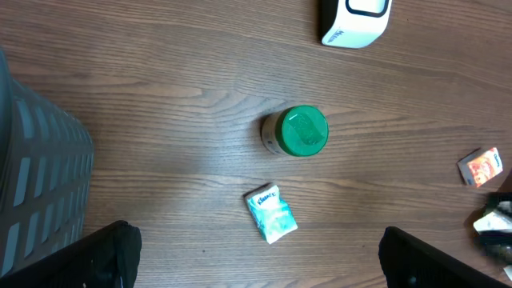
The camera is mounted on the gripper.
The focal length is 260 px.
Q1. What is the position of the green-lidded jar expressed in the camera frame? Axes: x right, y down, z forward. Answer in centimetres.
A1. (4.9, -2.1, 32.1)

